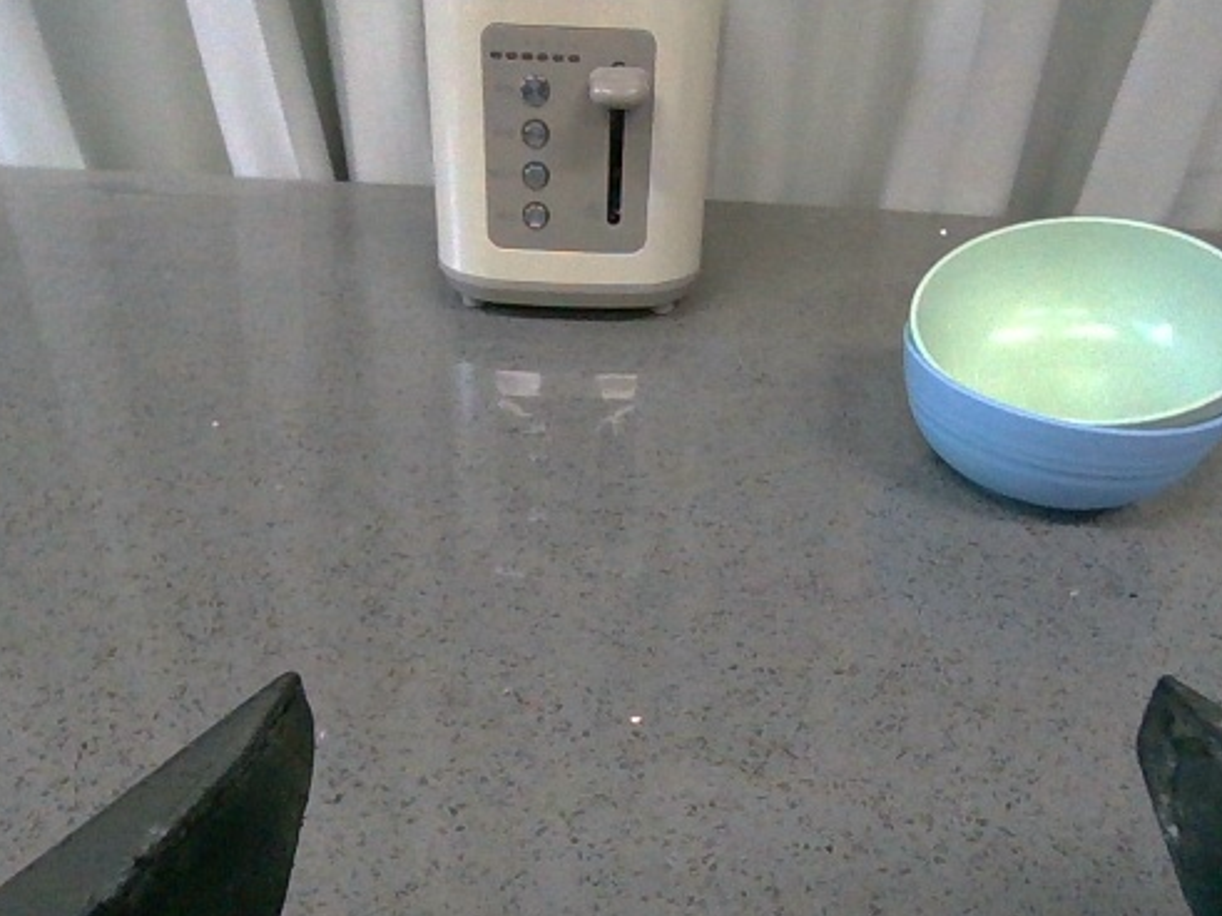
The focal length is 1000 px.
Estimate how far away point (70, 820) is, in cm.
26.1
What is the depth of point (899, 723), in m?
0.303
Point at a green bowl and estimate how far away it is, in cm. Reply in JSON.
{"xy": [1076, 319], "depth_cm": 45.4}
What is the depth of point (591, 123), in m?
0.489
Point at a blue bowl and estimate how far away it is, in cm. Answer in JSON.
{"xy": [1041, 461], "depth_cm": 36.9}
